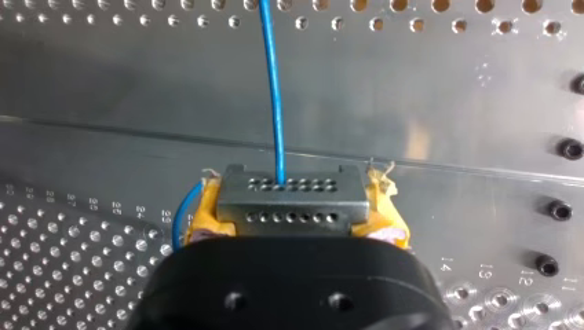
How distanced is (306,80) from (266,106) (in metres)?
0.03

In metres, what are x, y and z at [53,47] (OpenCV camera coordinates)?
(-0.172, -0.092, 0.297)

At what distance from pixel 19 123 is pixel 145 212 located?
0.12 meters

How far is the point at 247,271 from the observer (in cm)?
8.1

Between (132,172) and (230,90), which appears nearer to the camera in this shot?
(230,90)

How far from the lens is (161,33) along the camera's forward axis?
269 millimetres

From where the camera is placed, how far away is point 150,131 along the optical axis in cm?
28.6

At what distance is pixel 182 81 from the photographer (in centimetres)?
27.1

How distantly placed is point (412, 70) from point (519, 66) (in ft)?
0.17

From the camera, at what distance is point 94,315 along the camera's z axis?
33.8cm

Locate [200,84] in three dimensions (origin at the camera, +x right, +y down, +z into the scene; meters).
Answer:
(-0.060, -0.059, 0.267)

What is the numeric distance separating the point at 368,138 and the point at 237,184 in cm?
13.1

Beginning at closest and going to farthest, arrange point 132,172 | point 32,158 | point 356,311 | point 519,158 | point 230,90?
point 356,311 → point 519,158 → point 230,90 → point 132,172 → point 32,158

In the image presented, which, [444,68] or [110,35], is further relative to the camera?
[110,35]

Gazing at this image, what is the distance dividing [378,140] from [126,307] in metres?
0.23

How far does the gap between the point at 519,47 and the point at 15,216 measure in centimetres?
38.2

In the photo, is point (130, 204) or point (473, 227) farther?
point (130, 204)

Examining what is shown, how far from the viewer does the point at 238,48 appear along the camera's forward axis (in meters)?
0.25

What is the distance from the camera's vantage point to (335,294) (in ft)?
0.25

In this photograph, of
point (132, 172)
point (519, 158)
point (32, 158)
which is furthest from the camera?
point (32, 158)

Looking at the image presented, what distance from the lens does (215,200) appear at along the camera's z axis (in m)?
0.13

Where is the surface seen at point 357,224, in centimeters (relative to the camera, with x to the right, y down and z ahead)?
(1.9, 1.4, 12.3)

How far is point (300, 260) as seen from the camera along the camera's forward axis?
84mm
